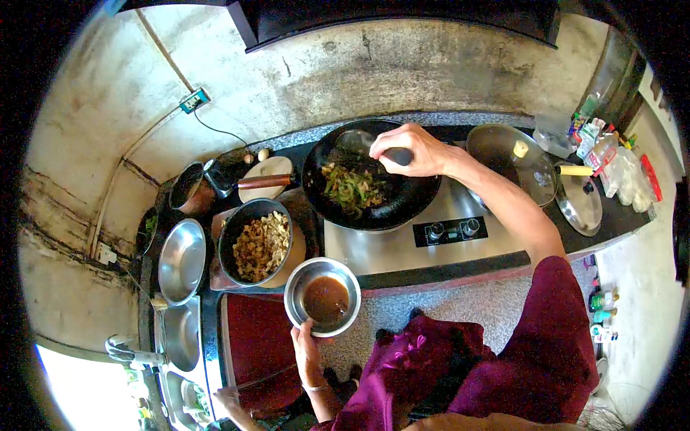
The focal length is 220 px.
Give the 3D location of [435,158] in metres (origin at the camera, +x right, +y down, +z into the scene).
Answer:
(0.108, -0.096, 0.271)

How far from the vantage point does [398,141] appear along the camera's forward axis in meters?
0.27

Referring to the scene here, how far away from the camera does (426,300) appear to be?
1.29 meters

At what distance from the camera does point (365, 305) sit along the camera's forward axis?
1.31 metres

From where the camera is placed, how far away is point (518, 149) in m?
0.42

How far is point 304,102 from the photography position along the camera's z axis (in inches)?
25.49

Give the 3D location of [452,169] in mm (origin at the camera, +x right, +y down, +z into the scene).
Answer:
(135, -85, 278)

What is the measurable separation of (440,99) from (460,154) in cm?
54.1

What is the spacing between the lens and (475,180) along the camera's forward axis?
26.9 centimetres

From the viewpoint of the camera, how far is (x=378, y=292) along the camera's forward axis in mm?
1336

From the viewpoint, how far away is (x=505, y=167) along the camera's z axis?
49.3 centimetres

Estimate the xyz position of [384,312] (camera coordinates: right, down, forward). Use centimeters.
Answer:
(17.6, 51.0, 128.6)

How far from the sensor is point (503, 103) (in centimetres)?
60.4
